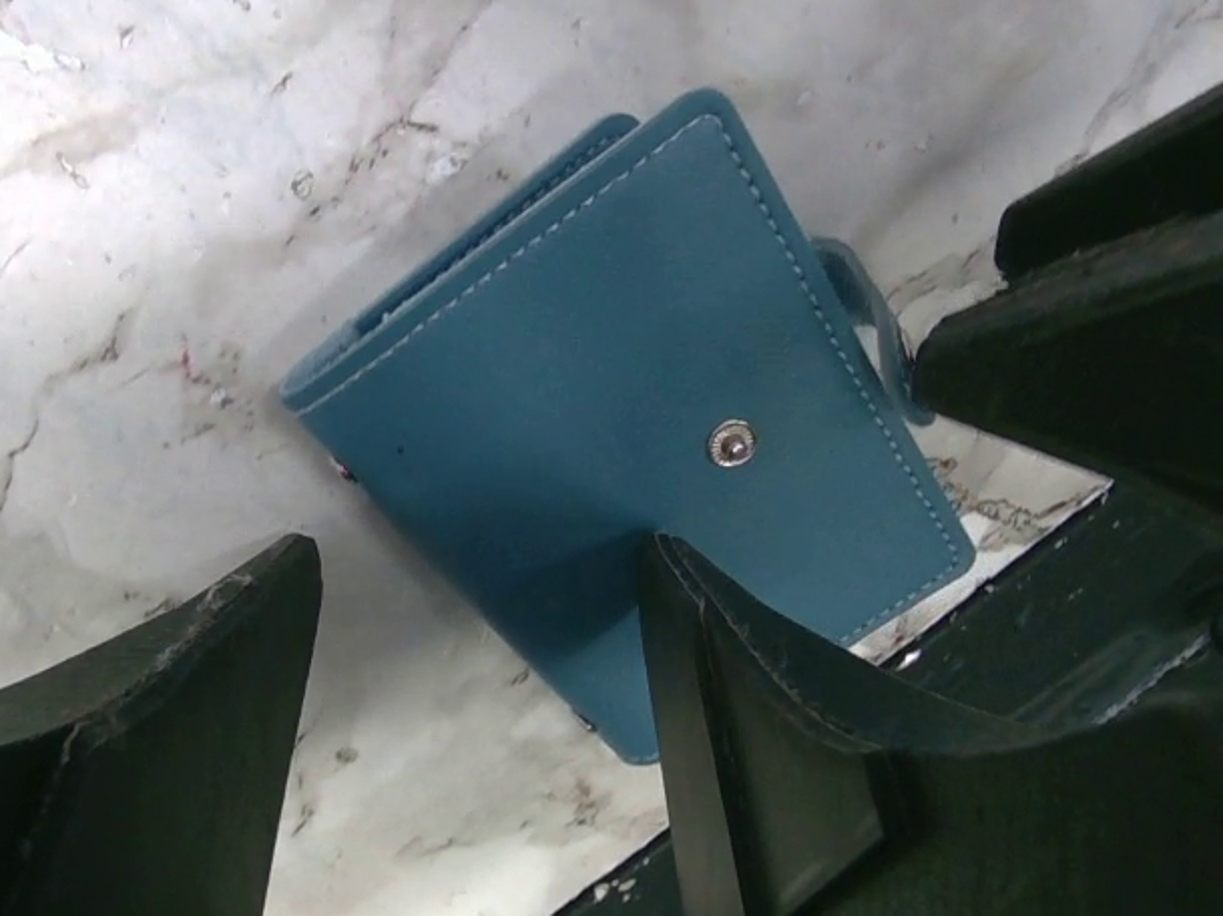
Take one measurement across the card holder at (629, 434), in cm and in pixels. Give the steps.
True span ≈ 8.7 cm
Edge pixels: (468, 598), (866, 279)
Apparent span = √((866 − 468)² + (598 − 279)²) = 510 px
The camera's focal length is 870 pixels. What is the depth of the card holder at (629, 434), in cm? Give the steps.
Distance = focal length × true span ÷ apparent span = 870 × 8.7 ÷ 510 = 14.8 cm
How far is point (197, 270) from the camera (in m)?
0.133
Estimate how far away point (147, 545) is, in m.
0.144
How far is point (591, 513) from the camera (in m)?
0.147
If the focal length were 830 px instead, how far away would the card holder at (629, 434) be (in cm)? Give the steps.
Distance = focal length × true span ÷ apparent span = 830 × 8.7 ÷ 510 = 14.2 cm
